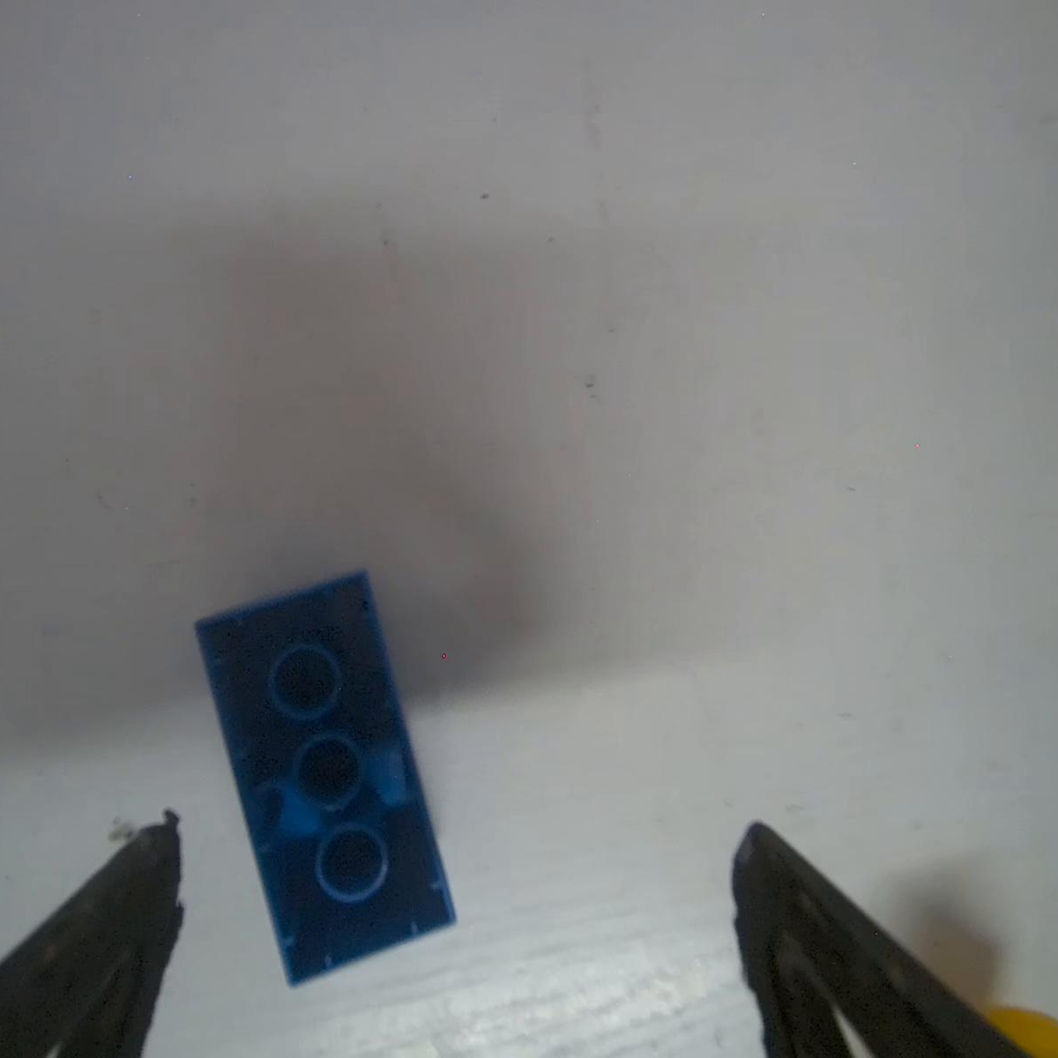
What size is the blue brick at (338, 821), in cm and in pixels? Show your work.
Physical size ≈ 6.4 cm
Edge pixels: (279, 597), (373, 952)
Apparent size = √((373 - 279)² + (952 - 597)²) = 367 px
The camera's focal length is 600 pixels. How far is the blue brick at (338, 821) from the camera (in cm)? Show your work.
Depth = focal length × physical size / apparent size = 600 × 6.4 / 367 = 10.5 cm
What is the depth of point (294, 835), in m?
0.109
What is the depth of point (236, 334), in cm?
13.0
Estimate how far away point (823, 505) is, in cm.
14.5
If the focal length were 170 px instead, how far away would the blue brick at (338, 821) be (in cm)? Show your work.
Depth = focal length × physical size / apparent size = 170 × 6.4 / 367 = 3.0 cm
